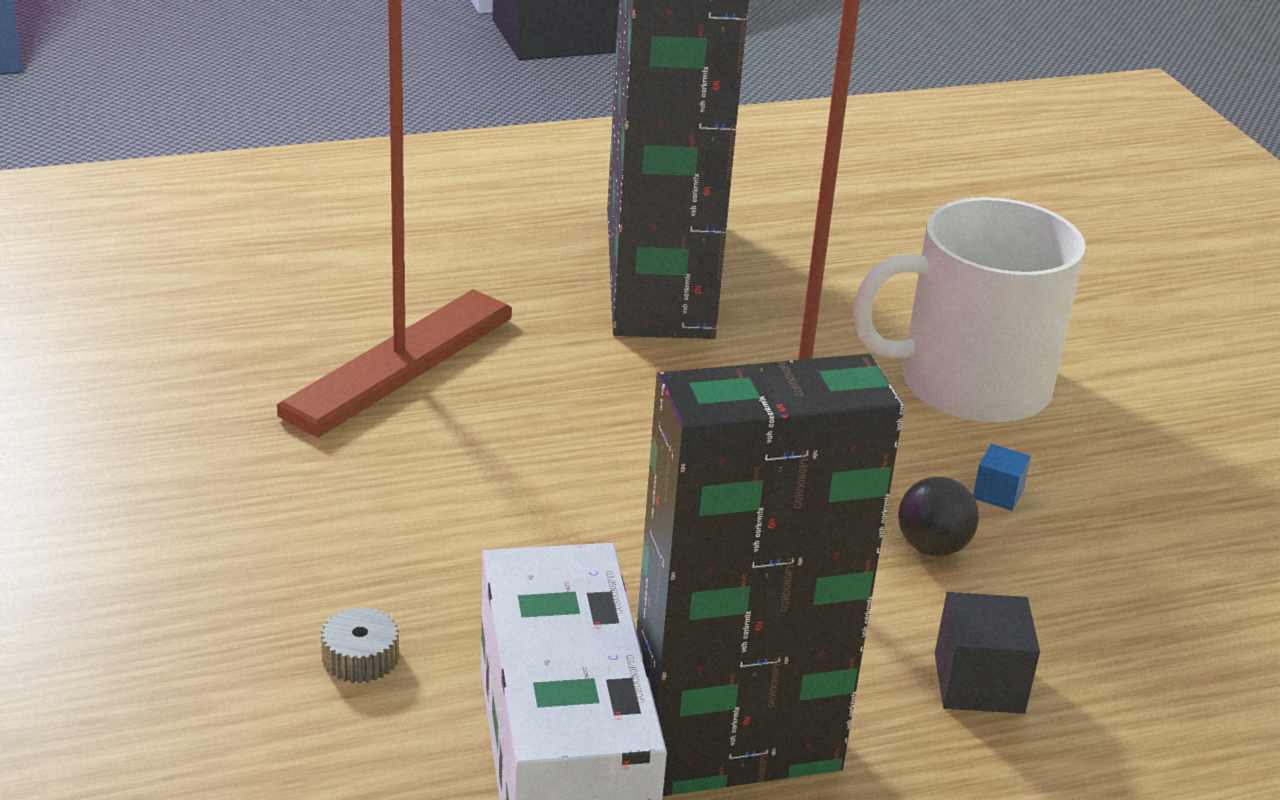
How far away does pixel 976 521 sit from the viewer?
3.019ft

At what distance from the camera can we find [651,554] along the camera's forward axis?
0.743 metres

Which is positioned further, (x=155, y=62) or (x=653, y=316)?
(x=155, y=62)

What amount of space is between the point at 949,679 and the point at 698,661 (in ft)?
0.473

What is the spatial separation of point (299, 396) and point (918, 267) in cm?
34.1

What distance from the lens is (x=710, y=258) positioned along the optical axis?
1.061 m

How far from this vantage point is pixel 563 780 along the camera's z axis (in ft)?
2.338

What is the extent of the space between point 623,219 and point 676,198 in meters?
0.032

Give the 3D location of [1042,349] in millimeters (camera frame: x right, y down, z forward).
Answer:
(219, -28, 1019)

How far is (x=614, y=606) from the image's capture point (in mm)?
781

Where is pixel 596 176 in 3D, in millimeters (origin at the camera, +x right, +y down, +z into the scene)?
(-29, -150, 1254)

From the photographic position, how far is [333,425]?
3.250ft

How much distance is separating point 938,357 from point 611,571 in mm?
306

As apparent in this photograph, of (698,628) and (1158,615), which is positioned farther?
(1158,615)

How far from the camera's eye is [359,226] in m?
1.178

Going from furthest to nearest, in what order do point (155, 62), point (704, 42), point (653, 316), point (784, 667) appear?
point (155, 62)
point (653, 316)
point (704, 42)
point (784, 667)

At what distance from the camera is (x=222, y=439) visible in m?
0.981

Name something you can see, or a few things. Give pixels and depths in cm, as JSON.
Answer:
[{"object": "ball", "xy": [938, 516], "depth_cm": 91.0}, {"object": "gear", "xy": [360, 644], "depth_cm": 83.3}]
